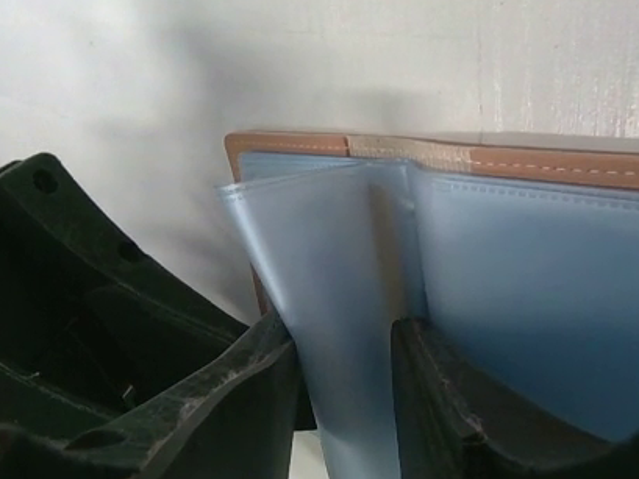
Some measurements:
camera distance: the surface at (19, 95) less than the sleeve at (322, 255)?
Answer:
No
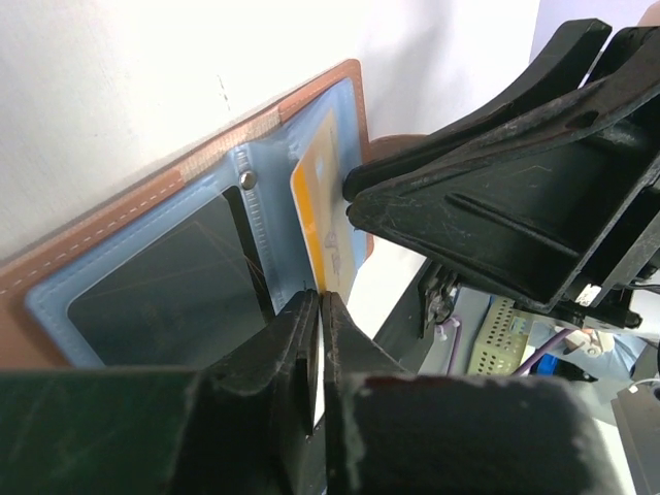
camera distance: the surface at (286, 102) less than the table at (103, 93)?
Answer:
No
